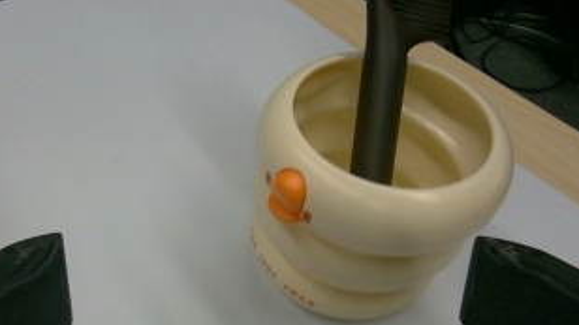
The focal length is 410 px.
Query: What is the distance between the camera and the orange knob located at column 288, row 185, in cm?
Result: 14.9 cm or so.
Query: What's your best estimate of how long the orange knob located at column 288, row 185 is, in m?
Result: Roughly 0.020 m.
